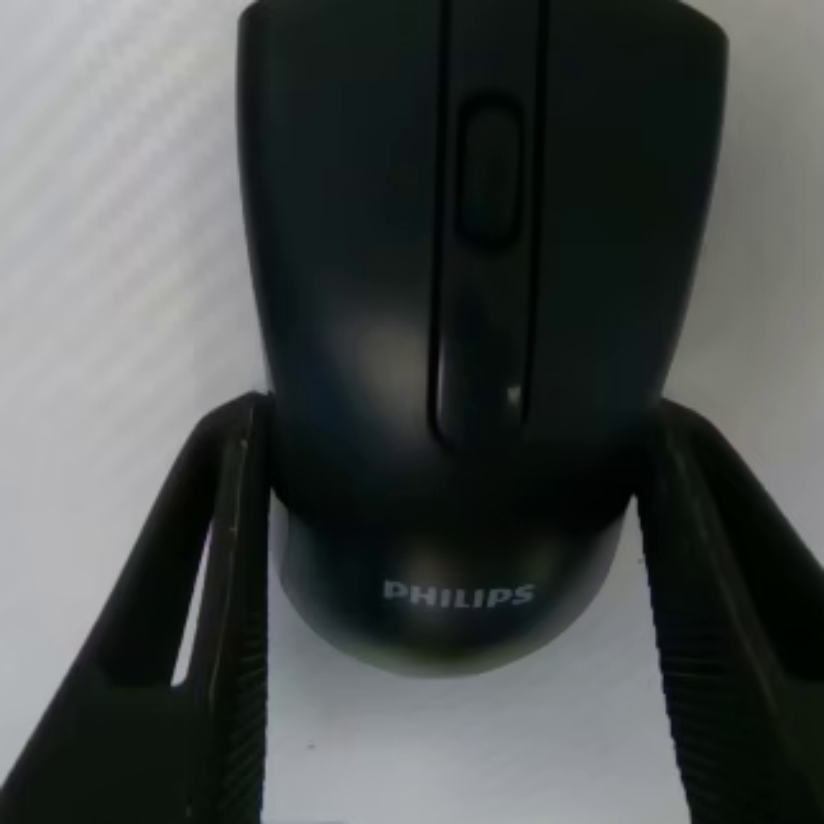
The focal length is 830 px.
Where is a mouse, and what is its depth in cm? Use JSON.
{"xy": [473, 230], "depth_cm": 9.2}
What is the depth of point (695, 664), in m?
0.093
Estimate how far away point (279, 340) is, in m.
0.102
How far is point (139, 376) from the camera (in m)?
0.133
